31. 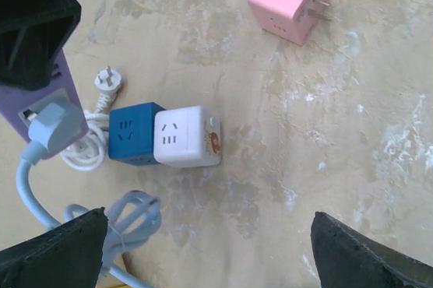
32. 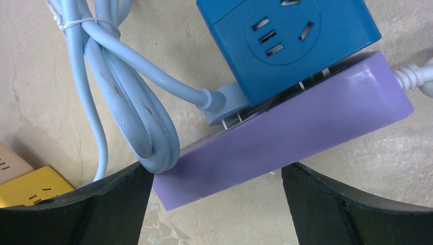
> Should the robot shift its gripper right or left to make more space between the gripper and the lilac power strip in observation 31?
Right
